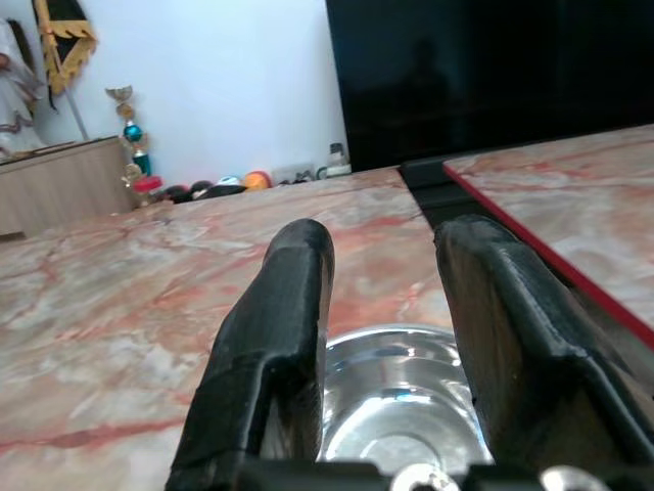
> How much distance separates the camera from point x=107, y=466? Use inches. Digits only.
10.3
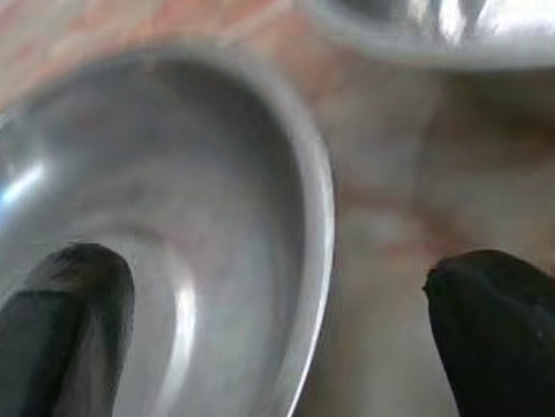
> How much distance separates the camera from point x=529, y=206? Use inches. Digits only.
5.4
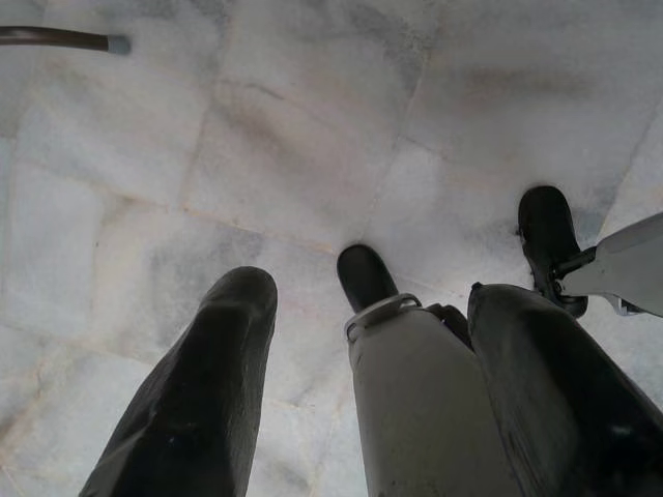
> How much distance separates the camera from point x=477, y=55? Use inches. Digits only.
23.3
